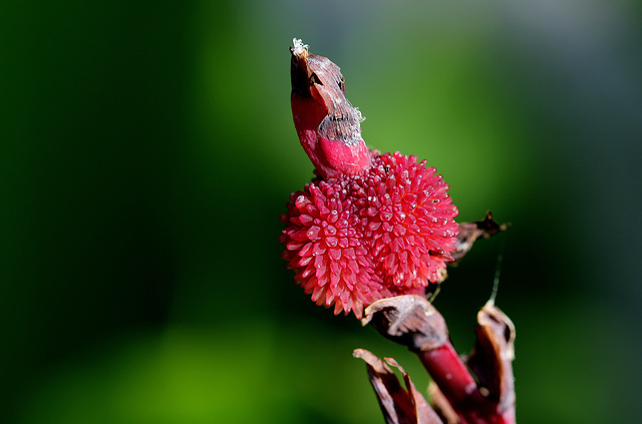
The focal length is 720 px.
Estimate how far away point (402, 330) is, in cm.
10.5
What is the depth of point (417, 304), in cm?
10.4
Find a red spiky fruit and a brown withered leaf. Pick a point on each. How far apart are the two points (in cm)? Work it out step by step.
Red spiky fruit: at (359, 204), depth: about 9.8 cm
Brown withered leaf: at (408, 322), depth: about 10.5 cm
Difference in the image plane: about 1.9 cm
Depth difference = 10.5 - 9.8 = 0.7 cm
Total distance = sqrt(difference in the image plane^2 + depth difference^2) = sqrt(1.9^2 + 0.7^2) = 2.0 cm
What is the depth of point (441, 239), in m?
0.101
